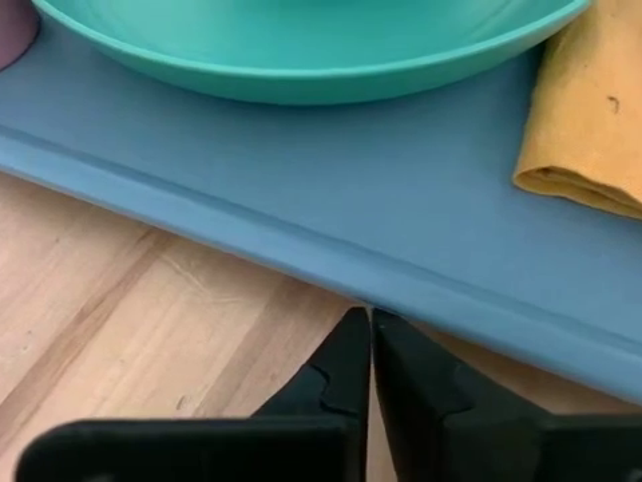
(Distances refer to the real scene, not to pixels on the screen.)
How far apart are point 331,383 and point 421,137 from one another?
101 millimetres

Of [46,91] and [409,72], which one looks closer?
[409,72]

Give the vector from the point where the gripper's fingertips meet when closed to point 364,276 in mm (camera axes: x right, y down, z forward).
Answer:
(0, -11, 4)

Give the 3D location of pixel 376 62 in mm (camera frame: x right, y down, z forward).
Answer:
(20, -64, 155)

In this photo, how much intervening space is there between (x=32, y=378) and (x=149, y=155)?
76mm

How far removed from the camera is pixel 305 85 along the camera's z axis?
0.120m

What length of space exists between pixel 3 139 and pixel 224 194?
7.8 centimetres

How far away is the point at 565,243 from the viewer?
12.5 centimetres

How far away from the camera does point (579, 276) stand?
0.394 ft

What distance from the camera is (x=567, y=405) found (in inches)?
4.28

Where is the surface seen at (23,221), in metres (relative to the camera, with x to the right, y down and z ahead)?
(-0.099, -0.006, 0.144)

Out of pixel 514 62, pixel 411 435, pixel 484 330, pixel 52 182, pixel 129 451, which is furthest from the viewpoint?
pixel 514 62

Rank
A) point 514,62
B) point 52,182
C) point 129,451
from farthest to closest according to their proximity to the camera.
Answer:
point 514,62 > point 52,182 > point 129,451

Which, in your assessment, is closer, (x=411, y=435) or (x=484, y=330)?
(x=411, y=435)

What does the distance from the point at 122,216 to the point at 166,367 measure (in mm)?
55

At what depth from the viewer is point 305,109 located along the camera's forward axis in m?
0.153

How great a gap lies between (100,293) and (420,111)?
0.389 feet

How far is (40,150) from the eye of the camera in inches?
5.53

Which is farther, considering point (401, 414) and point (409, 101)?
point (409, 101)

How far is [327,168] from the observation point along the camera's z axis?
0.141 meters

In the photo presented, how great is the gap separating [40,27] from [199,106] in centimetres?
8.6

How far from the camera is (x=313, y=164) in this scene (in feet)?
0.466

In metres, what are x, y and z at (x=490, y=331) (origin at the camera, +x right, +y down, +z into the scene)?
(0.042, 0.022, 0.107)

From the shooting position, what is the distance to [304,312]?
12.4cm

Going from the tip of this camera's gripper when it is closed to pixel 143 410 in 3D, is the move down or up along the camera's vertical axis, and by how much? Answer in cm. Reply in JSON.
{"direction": "down", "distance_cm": 2.4}

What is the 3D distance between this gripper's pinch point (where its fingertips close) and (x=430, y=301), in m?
0.017

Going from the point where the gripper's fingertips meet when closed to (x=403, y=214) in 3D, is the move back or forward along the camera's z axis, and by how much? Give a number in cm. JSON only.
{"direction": "forward", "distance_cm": 2.3}
